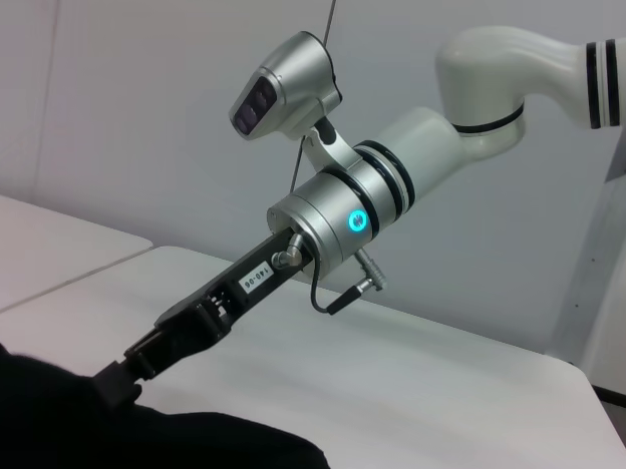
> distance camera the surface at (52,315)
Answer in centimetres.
approximately 56.4 centimetres
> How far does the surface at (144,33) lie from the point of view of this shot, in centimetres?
approximately 81.9 centimetres
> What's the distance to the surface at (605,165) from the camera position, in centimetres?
approximately 74.8 centimetres
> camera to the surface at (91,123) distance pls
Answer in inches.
approximately 33.7 inches
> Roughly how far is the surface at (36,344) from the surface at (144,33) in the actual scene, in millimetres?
approximately 476 millimetres
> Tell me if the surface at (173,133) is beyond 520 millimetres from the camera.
yep
